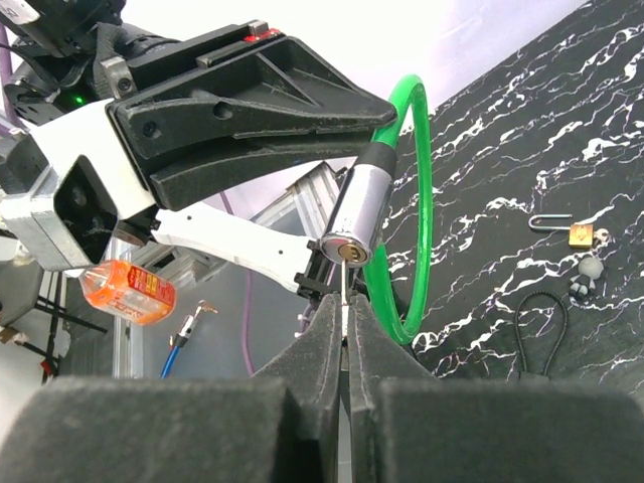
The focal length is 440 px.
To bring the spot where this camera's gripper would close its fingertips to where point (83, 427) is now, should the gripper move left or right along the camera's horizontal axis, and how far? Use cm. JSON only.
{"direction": "left", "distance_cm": 2.6}

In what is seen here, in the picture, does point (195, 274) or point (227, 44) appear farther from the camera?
point (195, 274)

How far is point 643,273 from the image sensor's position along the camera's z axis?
47.0 cm

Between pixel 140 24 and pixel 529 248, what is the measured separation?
1.996 ft

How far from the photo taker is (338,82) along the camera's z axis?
0.22 metres

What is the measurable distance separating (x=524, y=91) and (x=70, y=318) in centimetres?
239.6

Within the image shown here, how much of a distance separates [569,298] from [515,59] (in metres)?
0.44

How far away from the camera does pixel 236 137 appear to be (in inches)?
8.30

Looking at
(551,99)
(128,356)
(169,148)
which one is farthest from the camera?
(128,356)

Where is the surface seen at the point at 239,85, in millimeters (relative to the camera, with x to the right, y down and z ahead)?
(-41, -79, 224)

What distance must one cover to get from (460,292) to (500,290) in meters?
0.05

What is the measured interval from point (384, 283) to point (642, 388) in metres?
0.39

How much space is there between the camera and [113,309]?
2.743ft

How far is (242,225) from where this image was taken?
558 millimetres

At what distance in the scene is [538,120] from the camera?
64.5cm

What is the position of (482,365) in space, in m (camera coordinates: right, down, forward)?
(0.198, 0.153, 0.522)

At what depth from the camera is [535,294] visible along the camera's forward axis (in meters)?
0.53

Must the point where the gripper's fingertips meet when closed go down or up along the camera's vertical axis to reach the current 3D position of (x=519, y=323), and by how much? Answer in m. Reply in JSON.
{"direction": "down", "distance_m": 0.080}

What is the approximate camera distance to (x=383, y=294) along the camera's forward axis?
0.21m

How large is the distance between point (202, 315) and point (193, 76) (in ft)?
2.28

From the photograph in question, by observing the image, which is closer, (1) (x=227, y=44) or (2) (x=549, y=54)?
(1) (x=227, y=44)

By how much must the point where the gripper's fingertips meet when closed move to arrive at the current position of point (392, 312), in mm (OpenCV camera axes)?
(29, 17, 79)

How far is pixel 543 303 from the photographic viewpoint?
51.5cm

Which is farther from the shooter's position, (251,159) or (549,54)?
(549,54)

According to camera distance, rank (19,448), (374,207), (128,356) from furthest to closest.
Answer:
(128,356) > (374,207) > (19,448)

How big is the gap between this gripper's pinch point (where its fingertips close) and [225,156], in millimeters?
111

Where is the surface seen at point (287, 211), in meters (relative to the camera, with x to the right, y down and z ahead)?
(-0.067, -0.058, 0.866)
